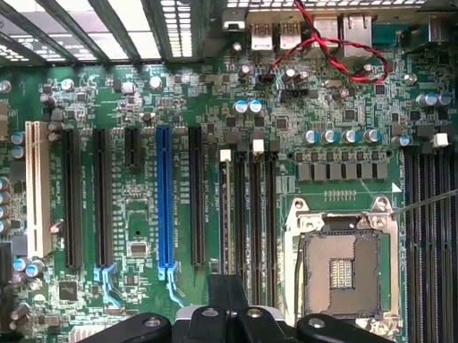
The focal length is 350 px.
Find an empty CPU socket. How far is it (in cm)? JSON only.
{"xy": [343, 266], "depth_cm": 23.5}
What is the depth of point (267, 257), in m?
0.234
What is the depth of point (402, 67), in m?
0.237
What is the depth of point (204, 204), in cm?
23.5
